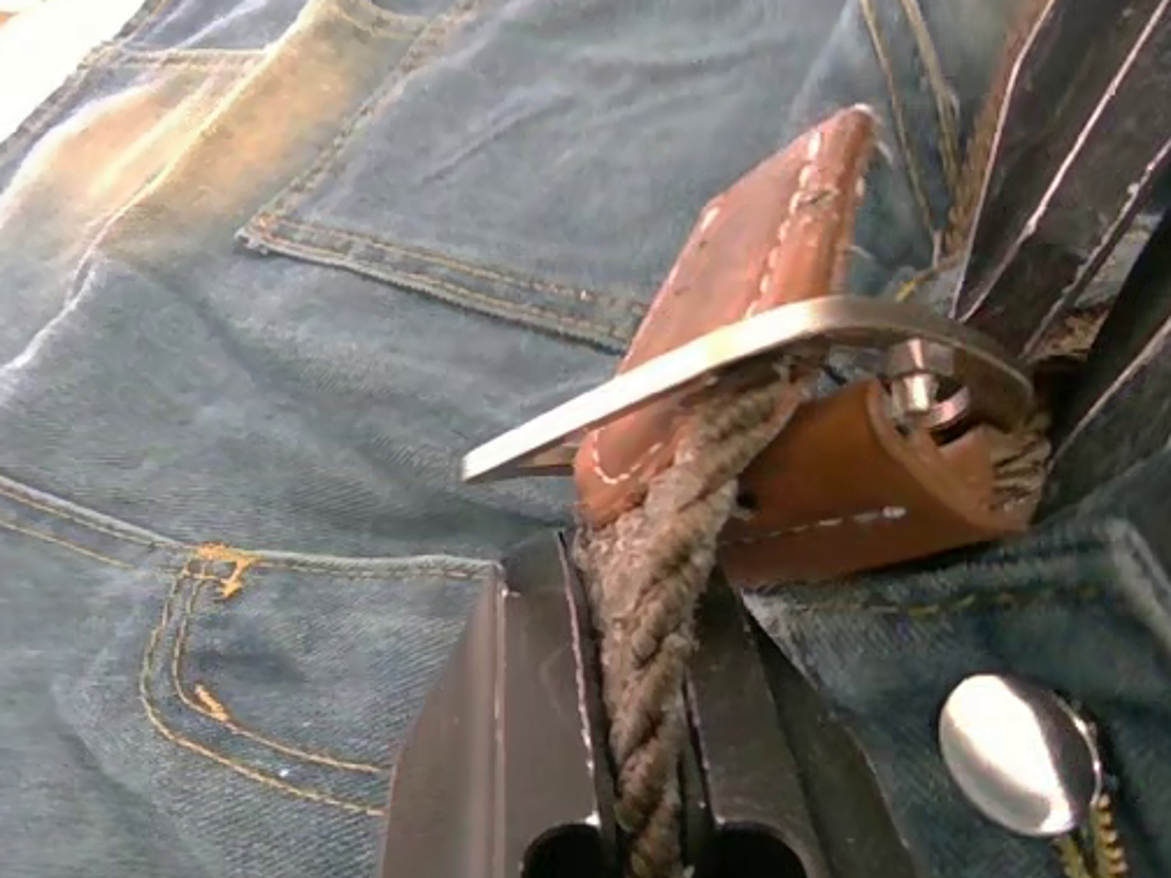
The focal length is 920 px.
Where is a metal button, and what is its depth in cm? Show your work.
Position in the image: (1018, 749)
Edges: (980, 812), (1056, 698)
Size in the image = sqrt((1056 - 980)^2 + (812 - 698)^2) = 137 px
Physical size ≈ 1.4 cm
Depth = focal length * physical size / size in the image = 920 * 1.4 / 137 = 9.4 cm
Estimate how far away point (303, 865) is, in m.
0.13
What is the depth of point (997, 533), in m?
0.09
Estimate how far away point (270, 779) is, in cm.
14.2
